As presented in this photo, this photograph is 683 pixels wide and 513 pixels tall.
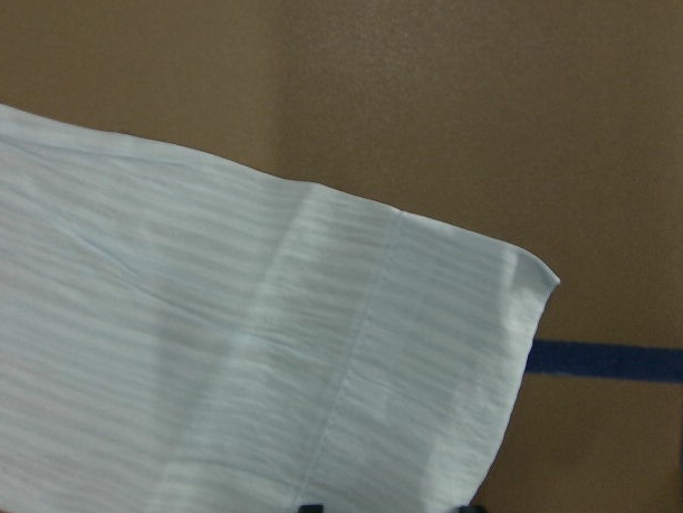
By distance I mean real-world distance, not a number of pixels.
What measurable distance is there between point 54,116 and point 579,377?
0.581 feet

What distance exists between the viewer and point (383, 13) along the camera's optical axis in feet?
0.510

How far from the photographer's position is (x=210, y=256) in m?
0.156

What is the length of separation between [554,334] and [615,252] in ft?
0.099

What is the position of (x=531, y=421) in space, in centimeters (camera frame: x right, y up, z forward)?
(5.6, -4.8, 15.1)

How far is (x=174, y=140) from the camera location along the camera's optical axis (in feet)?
0.518

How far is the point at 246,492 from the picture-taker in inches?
6.05

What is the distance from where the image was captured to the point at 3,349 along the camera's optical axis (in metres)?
0.159

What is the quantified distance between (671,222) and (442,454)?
9.5 centimetres

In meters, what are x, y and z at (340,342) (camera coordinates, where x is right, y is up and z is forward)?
(0.000, -0.025, 0.152)

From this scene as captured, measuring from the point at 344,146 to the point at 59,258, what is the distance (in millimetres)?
93

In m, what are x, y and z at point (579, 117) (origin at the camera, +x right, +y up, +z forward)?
(0.071, 0.041, 0.152)

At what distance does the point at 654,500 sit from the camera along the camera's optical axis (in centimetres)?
14.8

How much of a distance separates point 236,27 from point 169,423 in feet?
0.398

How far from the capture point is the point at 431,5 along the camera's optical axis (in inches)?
6.10

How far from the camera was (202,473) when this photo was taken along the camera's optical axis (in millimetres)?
154

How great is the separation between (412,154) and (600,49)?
0.064 m

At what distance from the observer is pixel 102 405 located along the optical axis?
0.157m
